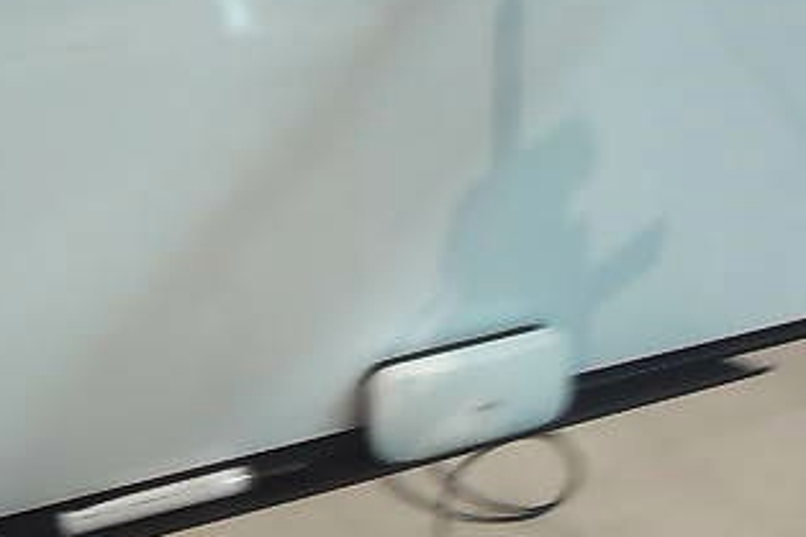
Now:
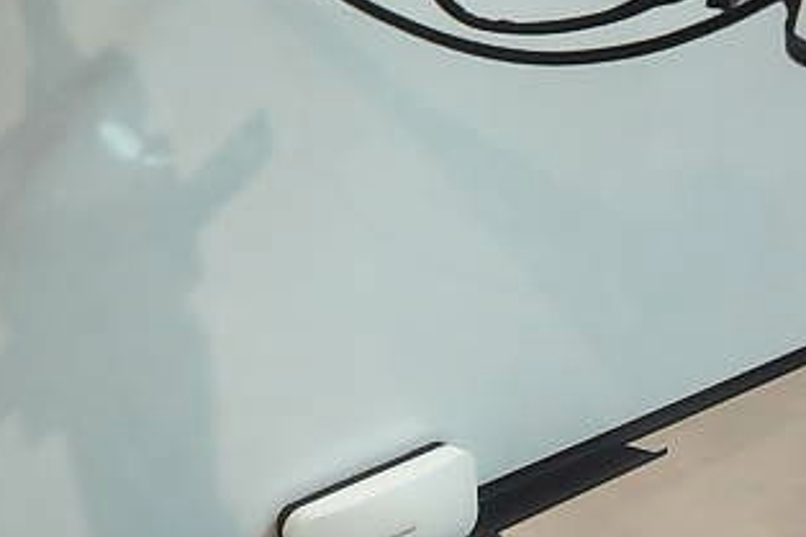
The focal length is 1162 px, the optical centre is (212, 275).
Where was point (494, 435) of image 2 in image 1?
[594, 327]
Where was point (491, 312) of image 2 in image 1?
[613, 201]
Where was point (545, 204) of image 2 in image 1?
[690, 97]
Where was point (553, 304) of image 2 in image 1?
[678, 203]
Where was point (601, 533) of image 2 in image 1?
[674, 457]
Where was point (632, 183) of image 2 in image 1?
[785, 88]
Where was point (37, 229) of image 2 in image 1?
[172, 49]
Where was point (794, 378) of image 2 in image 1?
out of view
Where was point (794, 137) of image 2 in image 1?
out of view
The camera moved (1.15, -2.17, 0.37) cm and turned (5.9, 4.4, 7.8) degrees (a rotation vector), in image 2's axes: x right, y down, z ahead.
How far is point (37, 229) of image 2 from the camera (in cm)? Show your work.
Same point in image 1: (172, 49)
Lens distortion: small
With the camera's turn undone = (172, 49) rotated by (-5.9, -4.4, -7.8) degrees = (62, 183)
Disparity in y = 183 - 229 = -46 px
Pixels from centre = 183 - 275 = -92 px
Depth = (focal length * move down - pixels from centre * move ahead) / disparity = (1162 * (-2.17) - (-92) * 0.37) / (-46) = (-2521.54 - (-34.04)) / (-46) = -2487.5 / (-46) = 54.1 cm
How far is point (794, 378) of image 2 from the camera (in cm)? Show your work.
Same point in image 1: out of view, so can't triangulate
Depth ≈ 205.3 cm
